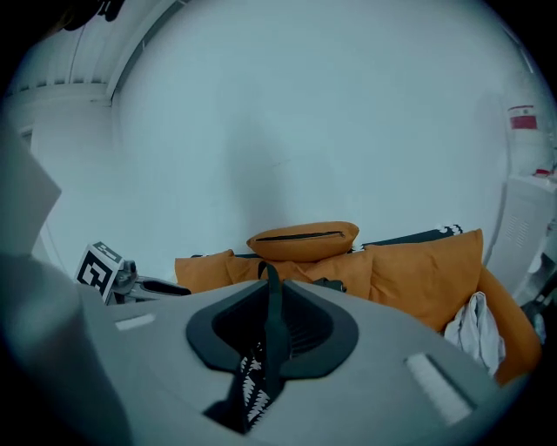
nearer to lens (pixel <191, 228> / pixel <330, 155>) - pixel <330, 155>
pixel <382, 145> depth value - 345 mm
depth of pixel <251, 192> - 543 mm
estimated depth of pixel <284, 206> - 524 mm
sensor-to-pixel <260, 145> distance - 465 mm
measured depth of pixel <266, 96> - 388 mm
